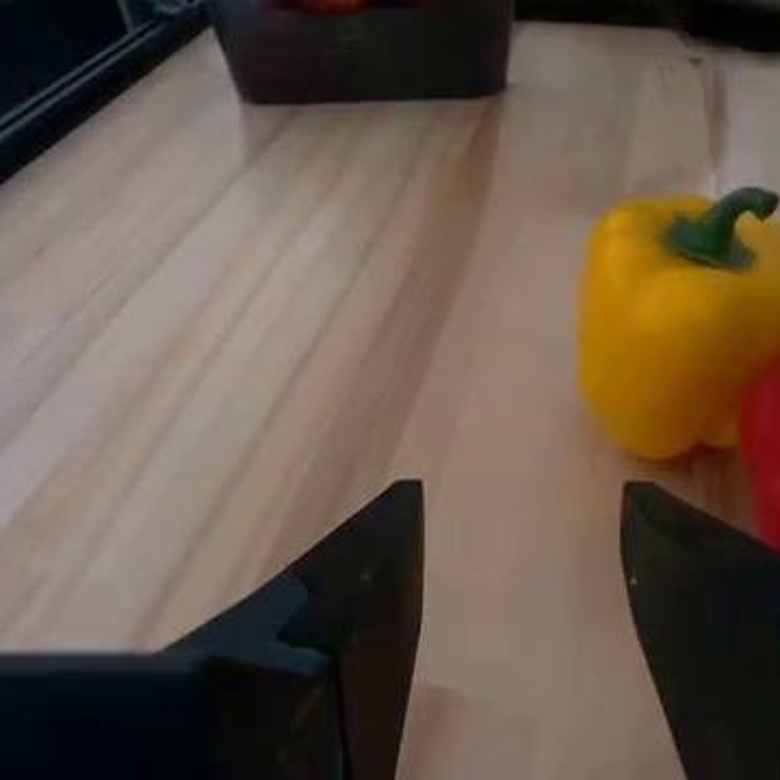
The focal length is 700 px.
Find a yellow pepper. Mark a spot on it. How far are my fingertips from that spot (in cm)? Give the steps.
Where the fingertips would meet: at (533, 519), depth ~ 11.0 cm
Yellow pepper: at (692, 326), depth ~ 19.1 cm
Forward = object depth - fingertip depth = 19.1 - 11.0 = 8.1 cm
Right of the fingertips ~ 5.1 cm
Down from the fingertips ~ -3.8 cm
Total distance = sqrt(forward**2 + right**2 + down**2) = sqrt(8.1**2 + 5.1**2 + (-3.8)**2) = 10.3 cm
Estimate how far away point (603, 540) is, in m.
0.22
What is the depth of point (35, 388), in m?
0.28
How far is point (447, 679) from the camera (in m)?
0.19
